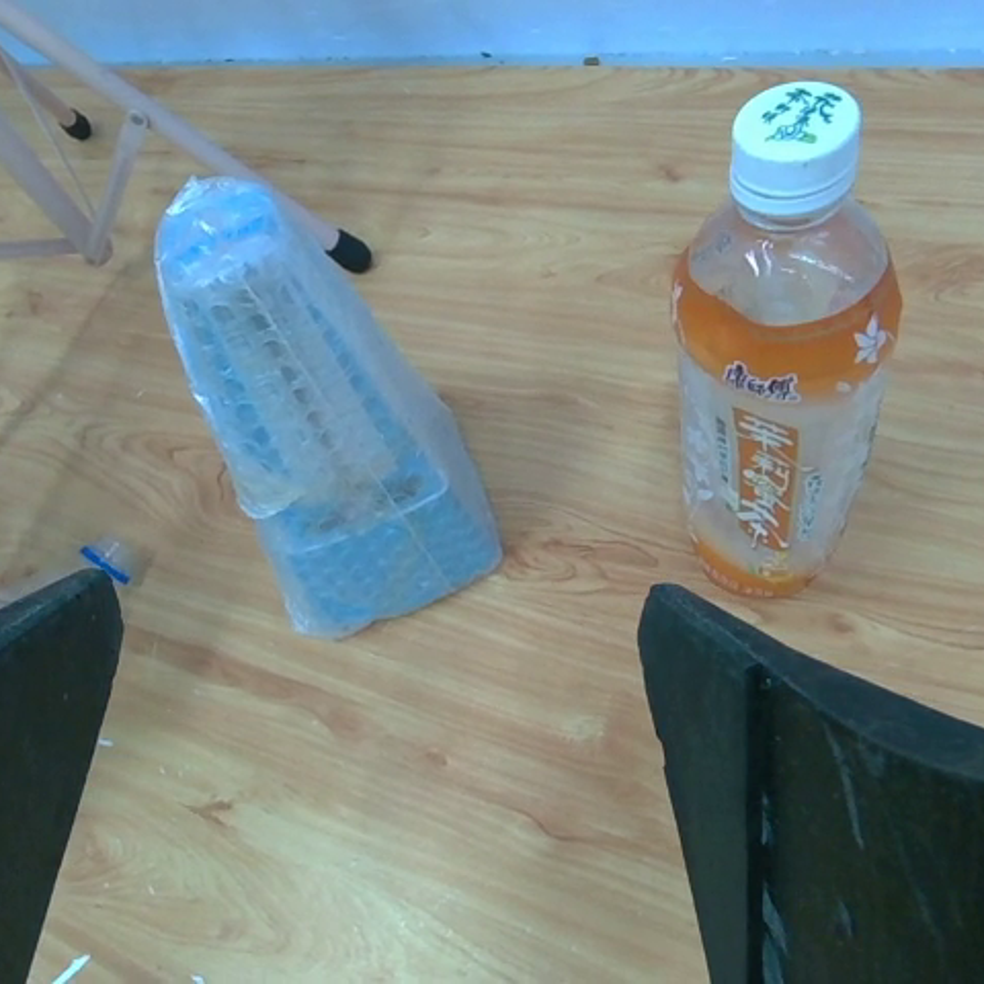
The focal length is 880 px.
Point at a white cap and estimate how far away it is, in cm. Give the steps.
Location: (798, 124)
Endpoints: (792, 215), (799, 82)
Size in pixels = sqrt((799 - 792)**2 + (215 - 82)**2) = 133 px
Real size ~ 3.3 cm
Distance from the camera = focal length * real size / size in pixels = 880 * 3.3 / 133 = 21.8 cm
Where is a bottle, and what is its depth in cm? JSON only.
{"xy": [786, 277], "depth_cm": 23.5}
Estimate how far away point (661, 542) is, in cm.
40.9
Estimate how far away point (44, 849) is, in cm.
12.0
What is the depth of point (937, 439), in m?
0.392
